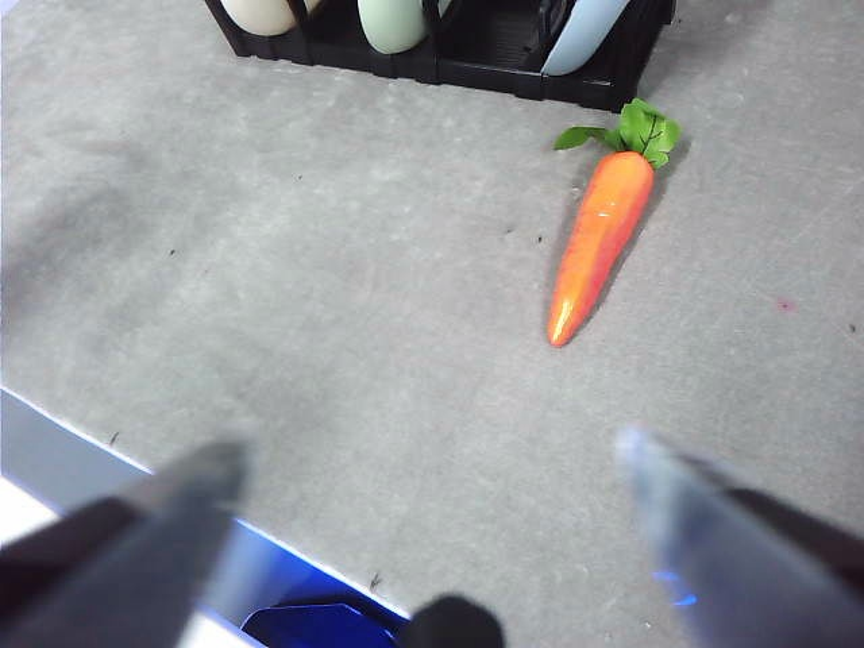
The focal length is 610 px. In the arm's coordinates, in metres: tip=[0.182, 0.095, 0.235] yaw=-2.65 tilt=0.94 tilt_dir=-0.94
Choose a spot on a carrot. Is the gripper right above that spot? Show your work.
Carrot: at (601, 243)
Going straight down, the gripper lands at: (514, 595)
Gap right in the image ≈ 0.067 m
Gap up in the image ≈ 0.200 m
Image right, in the arm's axes = (cos(yaw), sin(yaw)) = (cos(-2.65), sin(-2.65)) = (-0.882, -0.472)
Image up, in the arm's axes = (-sin(yaw), cos(yaw)) = (0.472, -0.882)
Move = gap right · image right + gap up · image up = 0.067 · (-0.882, -0.472) + 0.200 · (0.472, -0.882) = (0.035, -0.208) m
Target = tip + move = (0.182, 0.095) + (0.035, -0.208) = (0.217, -0.113) m
Distance to move = √(0.035² + (-0.208)²) = 0.211 m
Lined up (within 0.02 m)? 0.211 ≥ 0.02, so no
